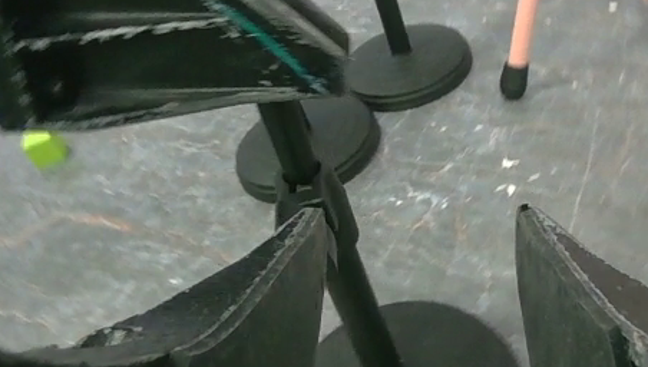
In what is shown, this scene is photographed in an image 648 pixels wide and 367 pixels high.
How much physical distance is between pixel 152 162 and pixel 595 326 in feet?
1.62

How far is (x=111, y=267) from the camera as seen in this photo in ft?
1.49

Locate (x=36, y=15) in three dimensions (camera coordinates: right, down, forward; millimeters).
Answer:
(-67, -40, 158)

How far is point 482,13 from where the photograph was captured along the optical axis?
0.54 meters

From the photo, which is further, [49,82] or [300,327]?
[49,82]

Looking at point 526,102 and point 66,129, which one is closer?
point 66,129

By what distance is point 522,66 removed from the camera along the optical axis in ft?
1.37

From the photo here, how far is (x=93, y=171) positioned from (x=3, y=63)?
16.62 inches

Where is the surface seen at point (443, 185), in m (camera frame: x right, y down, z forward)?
(0.078, 0.001, 0.396)

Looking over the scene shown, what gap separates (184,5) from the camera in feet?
0.53

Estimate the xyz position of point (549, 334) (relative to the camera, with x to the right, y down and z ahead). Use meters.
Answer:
(0.040, 0.027, 0.107)

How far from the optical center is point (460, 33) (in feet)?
1.63

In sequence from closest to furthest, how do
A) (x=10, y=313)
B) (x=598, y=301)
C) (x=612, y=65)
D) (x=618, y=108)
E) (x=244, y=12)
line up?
1. (x=598, y=301)
2. (x=244, y=12)
3. (x=618, y=108)
4. (x=612, y=65)
5. (x=10, y=313)

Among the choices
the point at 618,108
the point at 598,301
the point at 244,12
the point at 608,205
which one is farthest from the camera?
the point at 618,108

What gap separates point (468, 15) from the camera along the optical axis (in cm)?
55.0

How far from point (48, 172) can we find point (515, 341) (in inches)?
17.52

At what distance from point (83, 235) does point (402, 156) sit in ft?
0.80

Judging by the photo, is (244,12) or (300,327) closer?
(300,327)

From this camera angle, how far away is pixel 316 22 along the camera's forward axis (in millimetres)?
182

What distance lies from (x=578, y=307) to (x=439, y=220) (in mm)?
292

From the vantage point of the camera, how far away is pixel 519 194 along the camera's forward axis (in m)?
0.37

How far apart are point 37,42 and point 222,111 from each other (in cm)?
40.8

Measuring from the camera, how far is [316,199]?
201 millimetres
